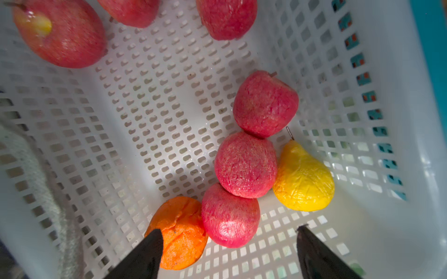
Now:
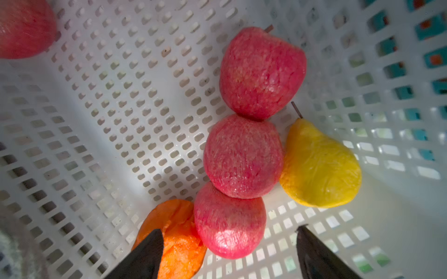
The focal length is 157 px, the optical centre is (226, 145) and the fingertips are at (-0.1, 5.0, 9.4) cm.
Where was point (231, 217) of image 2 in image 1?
[234, 210]
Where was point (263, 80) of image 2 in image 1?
[267, 110]
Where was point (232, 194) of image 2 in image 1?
[236, 193]
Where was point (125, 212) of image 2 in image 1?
[138, 204]
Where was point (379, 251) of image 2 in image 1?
[344, 246]
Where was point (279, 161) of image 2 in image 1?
[273, 170]
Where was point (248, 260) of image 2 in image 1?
[242, 252]
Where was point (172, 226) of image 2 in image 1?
[182, 216]
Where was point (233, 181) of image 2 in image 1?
[238, 182]
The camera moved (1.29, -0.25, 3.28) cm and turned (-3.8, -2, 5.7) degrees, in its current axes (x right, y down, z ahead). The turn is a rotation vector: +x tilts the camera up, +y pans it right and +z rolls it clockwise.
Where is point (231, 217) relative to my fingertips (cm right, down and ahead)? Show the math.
Match in image 1: (234, 210)
Lens distortion: small
Corrected for the turn = (234, 210) rotated by (3.8, 2, -5.7) degrees = (245, 197)
Shift in y = 197 - 217 = -20 px
Pixels from centre = 197 - 145 = 52 px
Depth = (focal length × move down - pixels from centre × move ahead) / shift = (157 × (-0.25) - 52 × 3.28) / (-20) = (-39.25 - 170.56) / (-20) = -209.81 / (-20) = 10.5 cm
Right of the camera ≈ 0.3 cm
Down from the camera ≈ 4.5 cm
From the fingertips = (right, down, depth) - fingertips = (0.3, 4.5, 10.5) - (-0.1, 5.0, 9.4) = (0.4, -0.5, 1.1) cm
Would closing now pinch that exact spot? maybe
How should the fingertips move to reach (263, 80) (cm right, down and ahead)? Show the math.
Match in image 1: (267, 110)
Lens distortion: small
Corrected for the turn = (267, 110) rotated by (3.8, 2, -5.7) degrees = (269, 94)
Shift in y = 94 - 80 = 14 px
Pixels from centre = 94 - 145 = -51 px
Depth = (focal length × move down - pixels from centre × move ahead) / shift = (157 × (-0.25) - (-51) × 3.28) / 14 = (-39.25 - (-167.28)) / 14 = 128.03 / 14 = 9.1 cm
Right of the camera ≈ 2.1 cm
Down from the camera ≈ -3.6 cm
From the fingertips = (right, down, depth) - fingertips = (2.1, -3.6, 9.1) - (-0.1, 5.0, 9.4) = (2.2, -8.6, -0.3) cm
Would closing now pinch that exact spot? no
